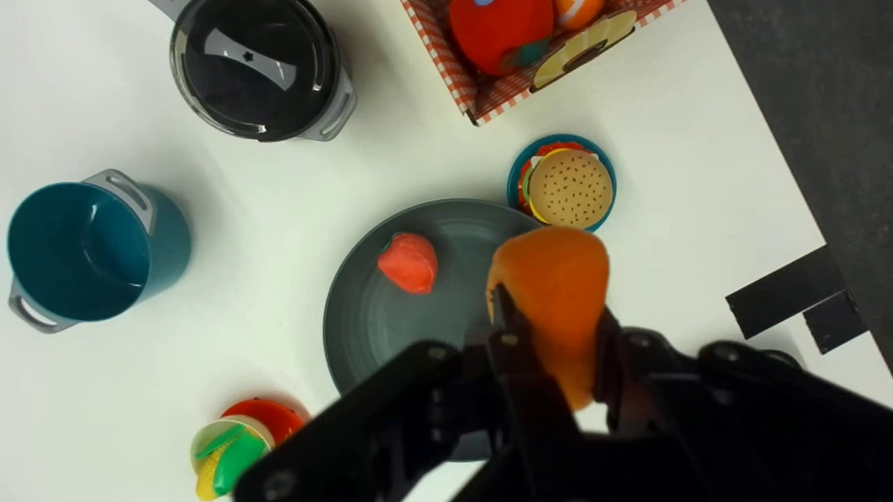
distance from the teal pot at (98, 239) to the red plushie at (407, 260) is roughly 0.292 m
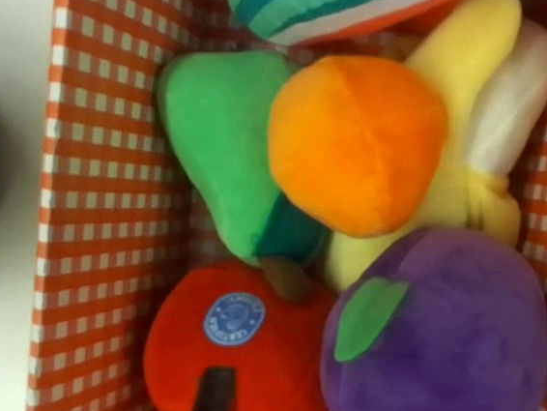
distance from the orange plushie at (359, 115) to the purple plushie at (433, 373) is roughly 0.075 m
